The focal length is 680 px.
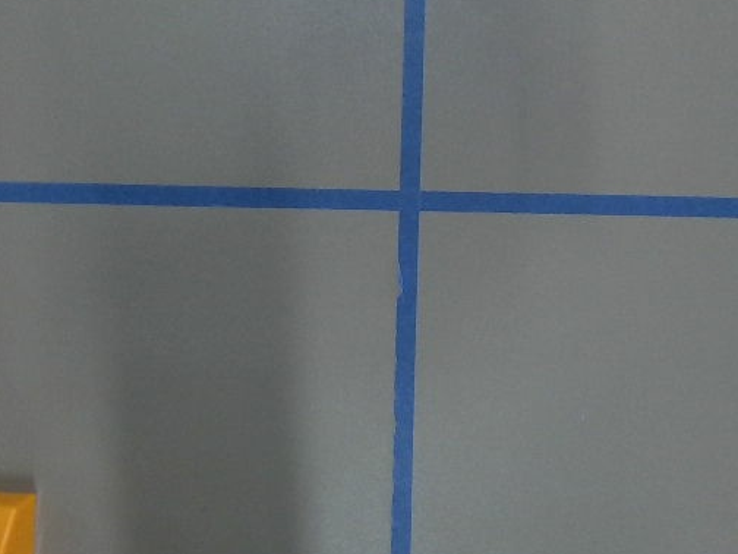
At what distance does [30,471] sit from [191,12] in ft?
0.783

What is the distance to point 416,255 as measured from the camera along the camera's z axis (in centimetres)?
33.4

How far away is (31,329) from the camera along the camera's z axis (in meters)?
0.338

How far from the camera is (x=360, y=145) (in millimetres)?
333

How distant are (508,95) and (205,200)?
15.8cm

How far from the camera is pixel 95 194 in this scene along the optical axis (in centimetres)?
33.6

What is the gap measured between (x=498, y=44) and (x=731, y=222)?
0.146 m

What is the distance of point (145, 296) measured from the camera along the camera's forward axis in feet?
1.106

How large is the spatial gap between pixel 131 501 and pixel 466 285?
19.8 cm

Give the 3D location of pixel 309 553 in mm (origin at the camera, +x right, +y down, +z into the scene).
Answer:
(-29, 137, 340)

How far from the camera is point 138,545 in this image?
34.1 cm

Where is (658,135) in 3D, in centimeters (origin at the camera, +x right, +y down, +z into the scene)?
(14.3, -7.0, 33.0)

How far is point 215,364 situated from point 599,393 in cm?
19.1

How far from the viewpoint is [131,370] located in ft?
1.110

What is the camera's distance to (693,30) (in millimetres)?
328

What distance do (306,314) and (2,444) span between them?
0.163 metres

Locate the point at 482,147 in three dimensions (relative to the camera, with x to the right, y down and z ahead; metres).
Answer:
(0.056, -0.064, 0.332)

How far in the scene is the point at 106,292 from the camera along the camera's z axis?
13.28 inches
